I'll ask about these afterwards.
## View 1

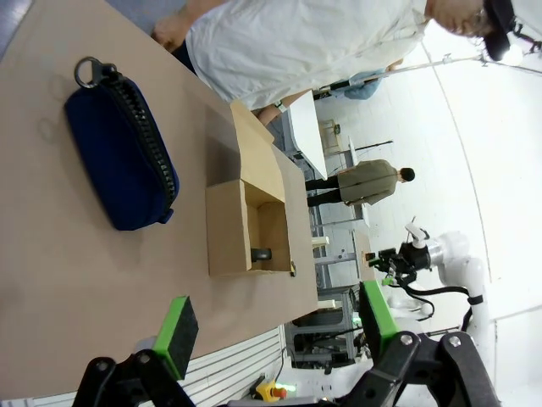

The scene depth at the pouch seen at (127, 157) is 0.35m.
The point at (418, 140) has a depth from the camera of 4.07m.
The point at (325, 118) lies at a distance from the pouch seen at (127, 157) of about 4.85m.
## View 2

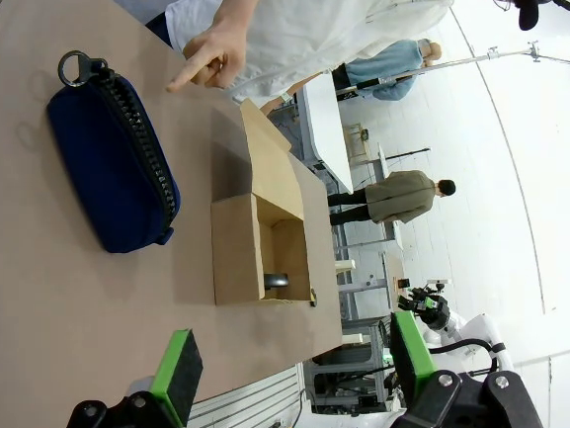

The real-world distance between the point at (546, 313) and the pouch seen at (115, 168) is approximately 4.39m.
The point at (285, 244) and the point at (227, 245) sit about 0.24m from each other.
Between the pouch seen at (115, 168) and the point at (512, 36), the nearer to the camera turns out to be the pouch seen at (115, 168).
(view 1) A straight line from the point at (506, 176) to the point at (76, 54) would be 4.67m long.
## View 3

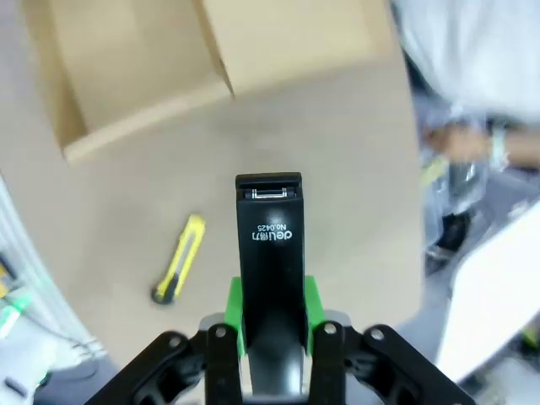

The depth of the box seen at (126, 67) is 0.31m.
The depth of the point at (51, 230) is 0.35m.
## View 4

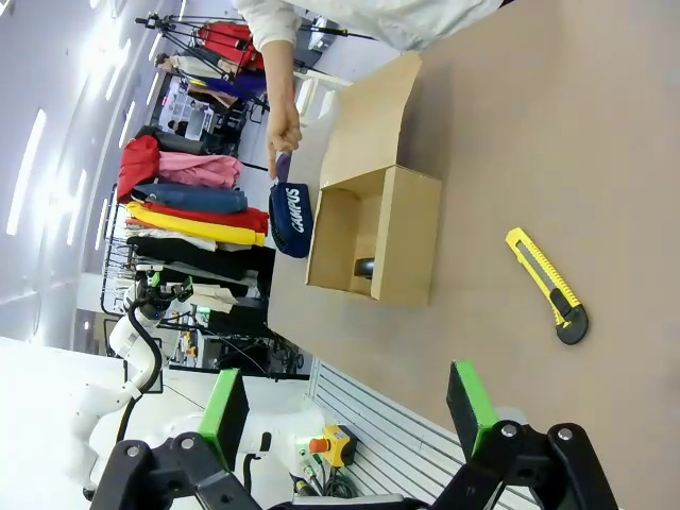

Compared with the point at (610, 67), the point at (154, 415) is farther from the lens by 0.77m.
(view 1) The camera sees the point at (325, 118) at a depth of 4.86m.
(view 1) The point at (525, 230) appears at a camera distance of 3.13m.
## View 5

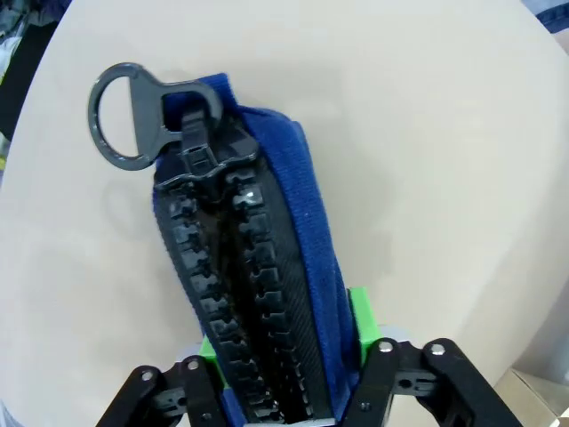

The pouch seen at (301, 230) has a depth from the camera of 0.10m.
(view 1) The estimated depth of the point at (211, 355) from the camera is 0.72m.
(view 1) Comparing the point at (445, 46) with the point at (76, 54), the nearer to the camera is the point at (76, 54).
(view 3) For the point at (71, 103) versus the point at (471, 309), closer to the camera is the point at (71, 103).
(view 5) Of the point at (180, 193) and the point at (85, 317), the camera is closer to the point at (180, 193).
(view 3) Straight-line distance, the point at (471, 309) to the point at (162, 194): 0.77m.
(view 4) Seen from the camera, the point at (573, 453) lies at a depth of 0.08m.
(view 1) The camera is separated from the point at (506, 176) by 3.38m.
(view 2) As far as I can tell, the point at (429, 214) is 4.11m from the camera.
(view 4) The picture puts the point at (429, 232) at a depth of 0.52m.
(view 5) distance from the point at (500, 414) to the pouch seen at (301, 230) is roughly 0.08m
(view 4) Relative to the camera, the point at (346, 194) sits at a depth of 0.72m.
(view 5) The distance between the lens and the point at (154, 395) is 0.09m.
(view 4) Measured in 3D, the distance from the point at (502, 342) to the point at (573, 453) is 0.34m.
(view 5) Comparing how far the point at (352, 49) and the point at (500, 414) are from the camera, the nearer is the point at (500, 414).
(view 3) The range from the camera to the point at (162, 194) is 0.37m.
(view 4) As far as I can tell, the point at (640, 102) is 0.27m from the camera.
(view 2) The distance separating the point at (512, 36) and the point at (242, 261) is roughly 5.19m.
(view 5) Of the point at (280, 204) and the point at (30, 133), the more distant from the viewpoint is the point at (30, 133).
